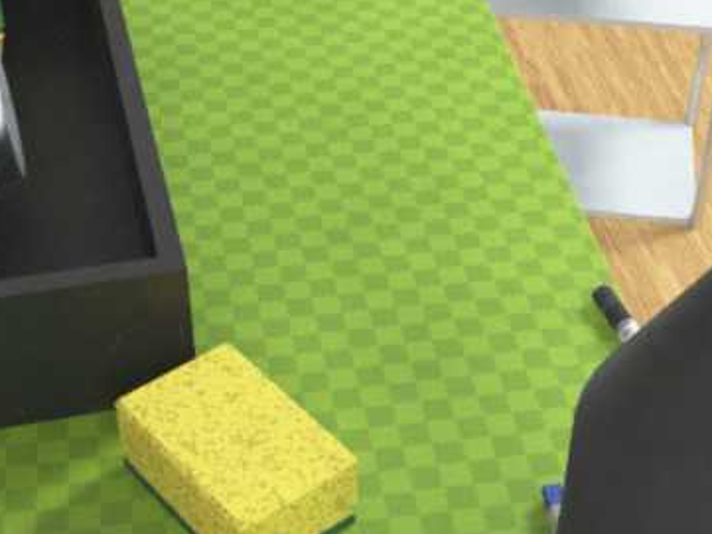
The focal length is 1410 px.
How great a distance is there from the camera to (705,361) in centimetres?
27.2

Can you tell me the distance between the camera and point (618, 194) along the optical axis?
1774mm

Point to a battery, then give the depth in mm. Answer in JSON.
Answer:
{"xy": [614, 312], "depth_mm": 673}

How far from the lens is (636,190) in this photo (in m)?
1.781

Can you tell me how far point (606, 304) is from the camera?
2.226ft

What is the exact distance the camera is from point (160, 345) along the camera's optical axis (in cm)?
61.7

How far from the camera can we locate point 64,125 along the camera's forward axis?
80.4cm

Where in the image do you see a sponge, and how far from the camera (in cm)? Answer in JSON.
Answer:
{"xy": [237, 464], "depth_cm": 55.5}

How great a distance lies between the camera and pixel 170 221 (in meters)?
0.618

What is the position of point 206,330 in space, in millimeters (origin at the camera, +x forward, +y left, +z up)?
(676, 72, -30)

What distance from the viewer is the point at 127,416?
0.578 meters
